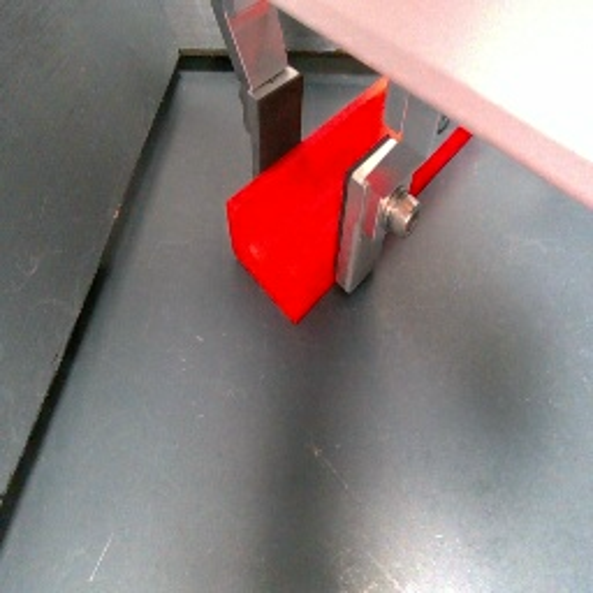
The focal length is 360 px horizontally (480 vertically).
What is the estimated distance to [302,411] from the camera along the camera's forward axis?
12.0 cm

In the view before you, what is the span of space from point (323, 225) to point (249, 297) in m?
0.036

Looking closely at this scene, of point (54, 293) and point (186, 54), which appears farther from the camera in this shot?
point (186, 54)

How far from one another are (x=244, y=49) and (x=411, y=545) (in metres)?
0.136

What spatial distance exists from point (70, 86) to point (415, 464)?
0.174 m

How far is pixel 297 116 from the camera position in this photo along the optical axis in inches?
6.29

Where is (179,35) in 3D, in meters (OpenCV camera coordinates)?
(-0.065, -0.118, 0.214)

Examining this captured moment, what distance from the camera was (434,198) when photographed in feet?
0.547

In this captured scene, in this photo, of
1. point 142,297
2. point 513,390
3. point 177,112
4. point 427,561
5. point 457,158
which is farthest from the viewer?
point 177,112

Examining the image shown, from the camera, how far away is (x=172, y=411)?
121 mm

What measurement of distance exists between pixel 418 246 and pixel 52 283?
141 millimetres

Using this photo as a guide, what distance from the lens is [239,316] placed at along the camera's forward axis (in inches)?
5.44

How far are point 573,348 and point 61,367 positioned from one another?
0.184 meters

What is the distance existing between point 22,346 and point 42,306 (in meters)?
0.012

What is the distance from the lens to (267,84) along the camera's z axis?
145 mm

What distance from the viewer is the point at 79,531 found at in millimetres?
104

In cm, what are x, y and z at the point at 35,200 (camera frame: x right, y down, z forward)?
(-9.1, -2.7, 12.9)

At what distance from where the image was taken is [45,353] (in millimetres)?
119

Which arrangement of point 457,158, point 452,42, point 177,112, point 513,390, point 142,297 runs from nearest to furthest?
point 452,42 → point 513,390 → point 142,297 → point 457,158 → point 177,112

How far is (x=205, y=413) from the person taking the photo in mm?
120

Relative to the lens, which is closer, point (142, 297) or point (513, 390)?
point (513, 390)

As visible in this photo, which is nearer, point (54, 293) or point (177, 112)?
point (54, 293)

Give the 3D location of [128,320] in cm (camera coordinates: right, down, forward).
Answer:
(-6.1, 0.6, 13.8)
